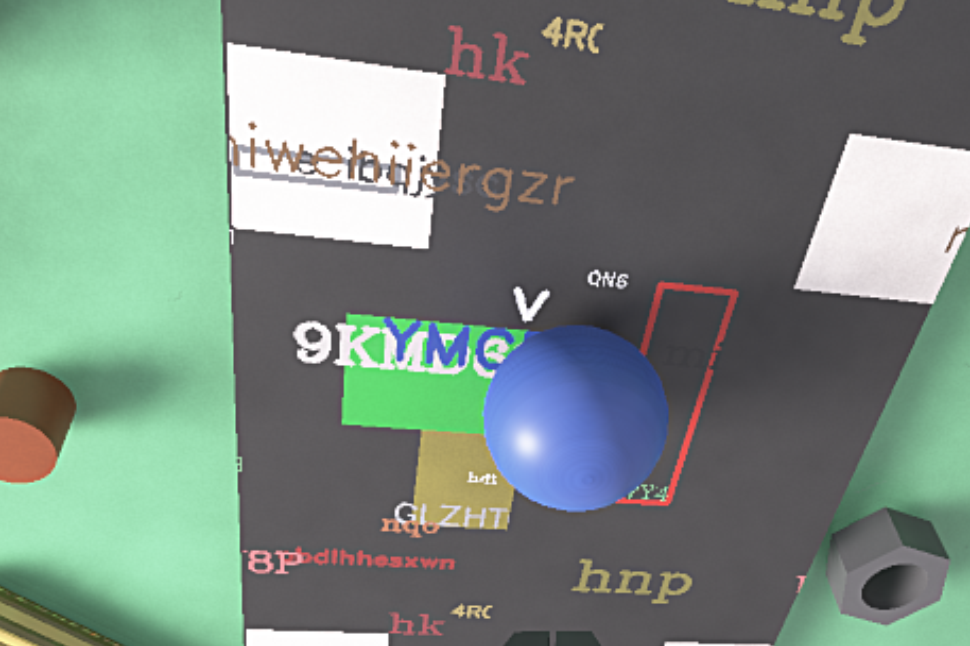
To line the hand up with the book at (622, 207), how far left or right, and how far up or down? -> Right by 0.012 metres, up by 0.046 metres.
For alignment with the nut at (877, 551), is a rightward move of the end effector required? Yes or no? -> Yes.
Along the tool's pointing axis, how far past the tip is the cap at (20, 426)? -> About 0.101 metres.
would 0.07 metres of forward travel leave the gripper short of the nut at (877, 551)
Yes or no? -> Yes.
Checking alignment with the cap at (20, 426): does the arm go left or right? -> Left.
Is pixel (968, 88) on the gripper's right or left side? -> Right.
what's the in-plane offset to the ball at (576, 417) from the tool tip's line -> Right by 0.002 metres, up by 0.006 metres.
